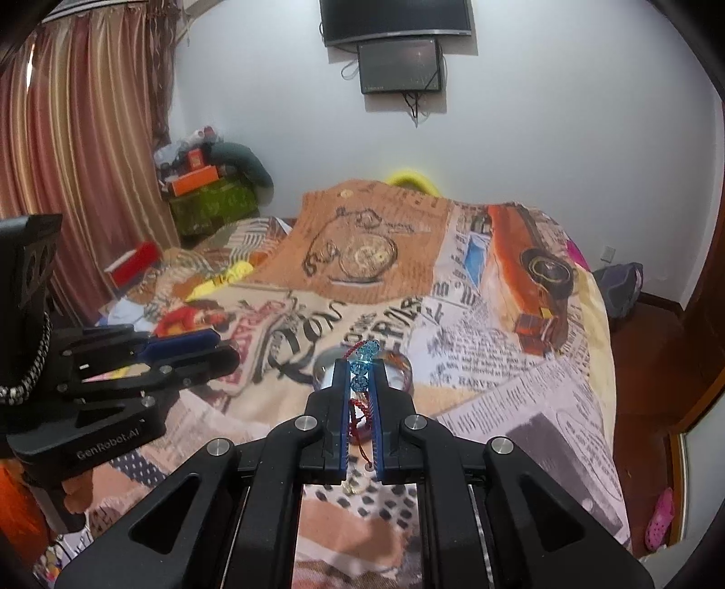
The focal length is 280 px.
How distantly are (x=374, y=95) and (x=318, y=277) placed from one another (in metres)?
1.13

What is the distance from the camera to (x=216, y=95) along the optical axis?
1.36 m

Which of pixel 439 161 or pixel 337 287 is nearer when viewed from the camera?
pixel 337 287

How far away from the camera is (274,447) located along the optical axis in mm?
68

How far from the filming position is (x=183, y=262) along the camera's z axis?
92.2cm

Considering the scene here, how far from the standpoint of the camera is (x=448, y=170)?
124.2 cm

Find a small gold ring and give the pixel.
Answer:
(351, 487)

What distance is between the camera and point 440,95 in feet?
3.33

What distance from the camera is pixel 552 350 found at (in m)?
0.30

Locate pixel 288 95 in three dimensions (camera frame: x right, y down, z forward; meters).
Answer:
(-0.369, -1.169, 1.258)

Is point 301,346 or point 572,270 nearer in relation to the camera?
point 301,346

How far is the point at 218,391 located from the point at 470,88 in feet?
4.74

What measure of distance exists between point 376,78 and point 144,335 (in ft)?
4.57

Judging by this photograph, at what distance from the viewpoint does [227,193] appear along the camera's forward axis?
4.853 feet

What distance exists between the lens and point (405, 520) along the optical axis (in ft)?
0.55

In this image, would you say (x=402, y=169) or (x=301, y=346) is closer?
(x=301, y=346)

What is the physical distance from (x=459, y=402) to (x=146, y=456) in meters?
0.35

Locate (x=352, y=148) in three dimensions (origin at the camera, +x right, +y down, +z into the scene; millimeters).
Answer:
(-1, -813, 1354)
